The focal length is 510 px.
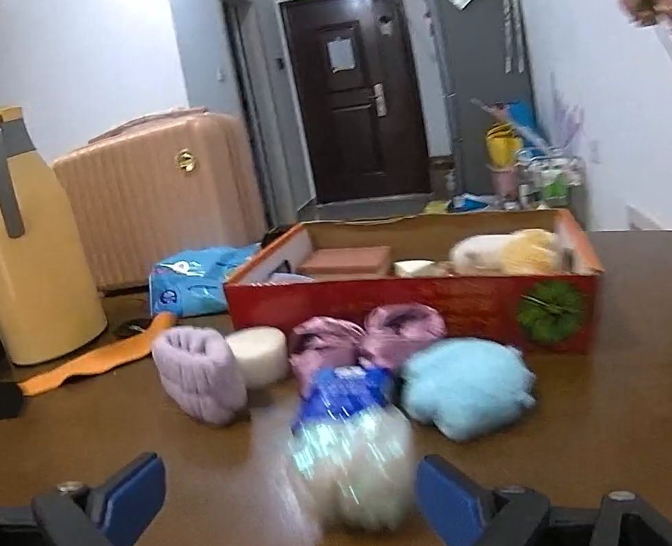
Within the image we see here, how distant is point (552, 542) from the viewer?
3.14 inches

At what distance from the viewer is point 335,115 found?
4728 millimetres

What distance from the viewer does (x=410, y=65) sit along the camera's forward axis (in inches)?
175.14

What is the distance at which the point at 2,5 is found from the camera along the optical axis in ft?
8.821

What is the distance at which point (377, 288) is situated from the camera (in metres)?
0.414

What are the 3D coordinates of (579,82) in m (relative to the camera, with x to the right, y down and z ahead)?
(1.002, -0.809, 1.824)

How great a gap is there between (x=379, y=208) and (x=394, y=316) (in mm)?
4179

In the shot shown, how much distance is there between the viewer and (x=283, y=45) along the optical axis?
14.946ft

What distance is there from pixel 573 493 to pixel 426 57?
4714 mm

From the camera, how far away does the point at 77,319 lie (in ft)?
1.802

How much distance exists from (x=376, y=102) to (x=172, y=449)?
465.1cm

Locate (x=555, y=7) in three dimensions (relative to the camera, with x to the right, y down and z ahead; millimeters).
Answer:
(988, -1211, 1904)

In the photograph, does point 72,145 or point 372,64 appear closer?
point 72,145

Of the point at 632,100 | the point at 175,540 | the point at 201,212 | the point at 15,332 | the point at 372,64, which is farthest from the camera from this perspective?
the point at 372,64

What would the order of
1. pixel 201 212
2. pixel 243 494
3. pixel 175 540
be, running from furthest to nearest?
pixel 201 212 > pixel 243 494 > pixel 175 540

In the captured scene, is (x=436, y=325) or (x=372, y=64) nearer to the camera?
(x=436, y=325)

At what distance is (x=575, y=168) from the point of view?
1.938 meters

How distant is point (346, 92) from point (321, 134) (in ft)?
1.566

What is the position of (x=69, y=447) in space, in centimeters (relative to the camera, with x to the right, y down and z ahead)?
(-21.6, 13.7, 35.3)

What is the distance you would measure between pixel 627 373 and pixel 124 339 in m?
0.523

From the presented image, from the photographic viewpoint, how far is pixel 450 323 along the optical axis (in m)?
0.408

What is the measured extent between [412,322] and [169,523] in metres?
0.227

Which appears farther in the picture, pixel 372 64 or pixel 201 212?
pixel 372 64
